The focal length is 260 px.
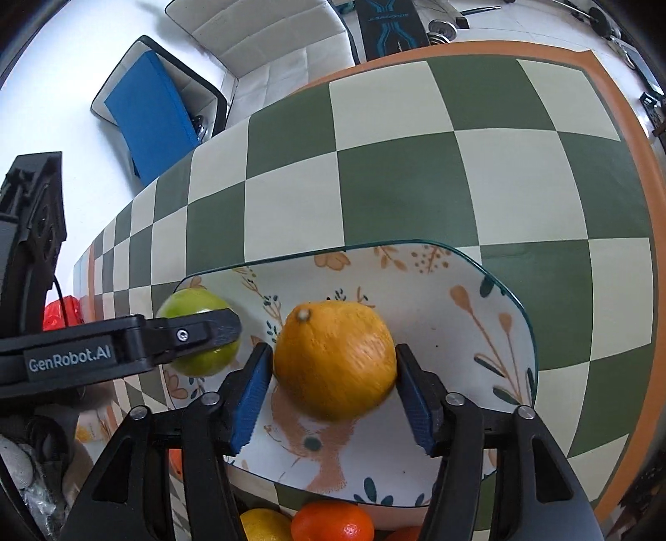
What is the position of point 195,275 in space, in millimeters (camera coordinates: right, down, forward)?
(-100, -5, 171)

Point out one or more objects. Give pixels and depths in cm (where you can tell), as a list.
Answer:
- red bag (62, 312)
- green fruit (187, 303): 13.7 cm
- yellow-orange citrus (335, 362): 8.4 cm
- blue-cushioned chair (153, 121): 54.6 cm
- plate (458, 333): 11.8 cm

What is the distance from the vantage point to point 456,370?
120 mm

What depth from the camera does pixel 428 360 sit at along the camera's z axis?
12.7 cm

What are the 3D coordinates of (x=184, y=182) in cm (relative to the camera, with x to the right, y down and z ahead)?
(-15.7, -10.7, 22.7)

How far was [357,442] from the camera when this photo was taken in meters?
0.141

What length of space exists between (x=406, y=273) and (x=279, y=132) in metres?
0.151

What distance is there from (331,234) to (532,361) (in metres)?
0.135

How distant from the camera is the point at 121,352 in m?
0.064

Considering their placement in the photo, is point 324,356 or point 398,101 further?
point 398,101

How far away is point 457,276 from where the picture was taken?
0.109 metres

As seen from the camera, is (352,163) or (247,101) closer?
(352,163)

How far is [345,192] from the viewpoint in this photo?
0.512 ft

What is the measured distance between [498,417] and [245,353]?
16.4cm

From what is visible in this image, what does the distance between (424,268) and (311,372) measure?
7.2 cm

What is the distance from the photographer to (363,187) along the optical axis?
152 millimetres

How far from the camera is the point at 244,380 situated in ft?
0.266

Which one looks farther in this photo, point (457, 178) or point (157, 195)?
point (157, 195)
